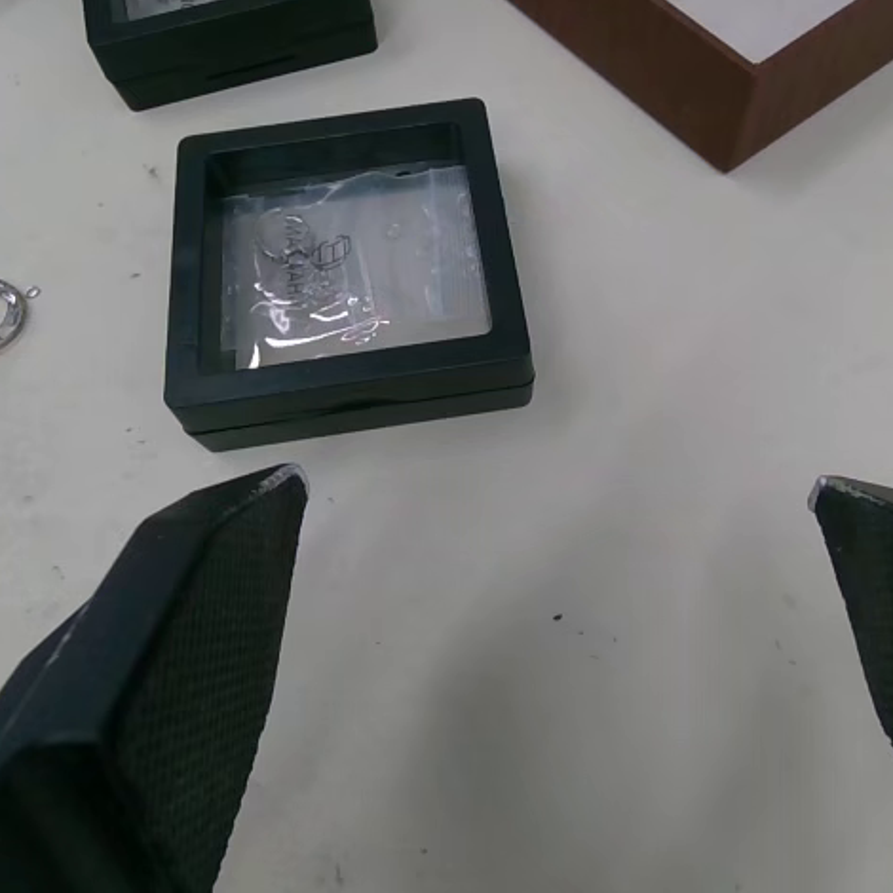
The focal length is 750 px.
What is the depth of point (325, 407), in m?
0.137
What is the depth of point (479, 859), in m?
0.113
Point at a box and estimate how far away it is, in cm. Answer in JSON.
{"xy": [344, 285], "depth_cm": 15.7}
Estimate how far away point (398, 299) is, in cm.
15.6
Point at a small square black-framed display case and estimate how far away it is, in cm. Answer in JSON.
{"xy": [230, 403], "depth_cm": 13.2}
